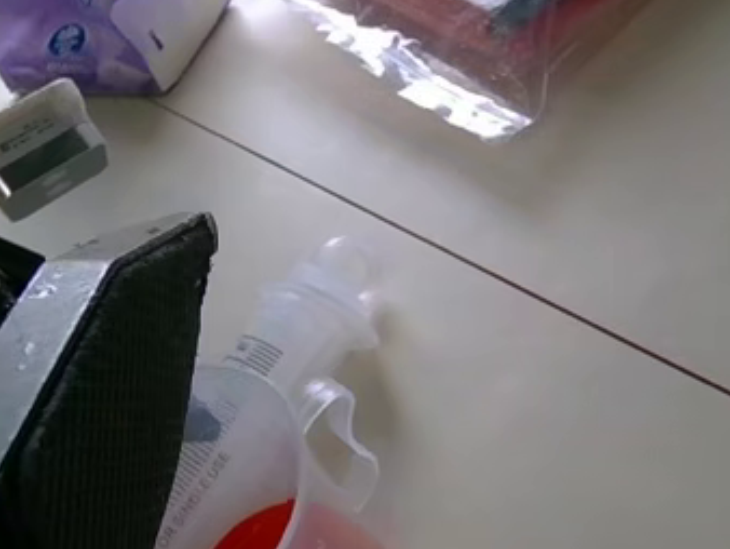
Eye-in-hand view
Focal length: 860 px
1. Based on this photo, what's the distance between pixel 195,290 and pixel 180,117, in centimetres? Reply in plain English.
The distance of pixel 195,290 from pixel 180,117 is about 40.2 centimetres.
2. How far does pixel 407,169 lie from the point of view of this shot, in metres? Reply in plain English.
From where the picture was taken, pixel 407,169 is about 0.399 metres away.
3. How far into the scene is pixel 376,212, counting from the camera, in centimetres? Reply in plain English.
Along the camera's viewing axis, pixel 376,212 is 38.7 centimetres out.
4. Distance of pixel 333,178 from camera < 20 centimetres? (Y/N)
N
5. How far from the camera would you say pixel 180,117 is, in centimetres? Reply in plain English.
Looking through the camera, pixel 180,117 is about 47.8 centimetres away.
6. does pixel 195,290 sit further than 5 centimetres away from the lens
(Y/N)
Y
